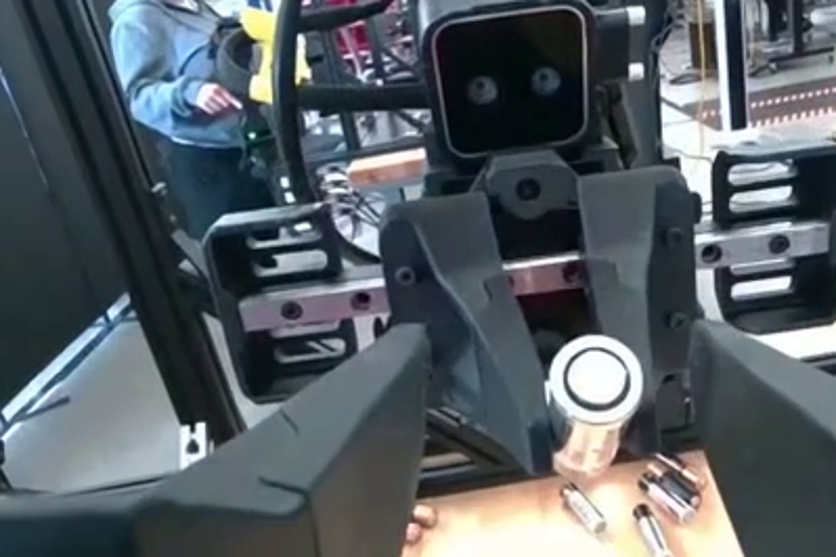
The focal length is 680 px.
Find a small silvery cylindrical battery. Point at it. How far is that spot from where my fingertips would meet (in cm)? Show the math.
Where the fingertips would meet: pixel (562, 358), depth ≈ 10.9 cm
Small silvery cylindrical battery: pixel (594, 384), depth ≈ 10.6 cm
Ahead = object depth - fingertip depth = 10.6 - 10.9 = -0.3 cm
Right of the fingertips ≈ 0.5 cm
Down from the fingertips ≈ 0.3 cm
Straight-line distance = sqrt(ahead^2 + right^2 + down^2) = sqrt((-0.3)^2 + 0.5^2 + 0.3^2) = 0.7 cm
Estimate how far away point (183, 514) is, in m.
0.038
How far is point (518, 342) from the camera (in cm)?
14.9
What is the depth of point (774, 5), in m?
5.330
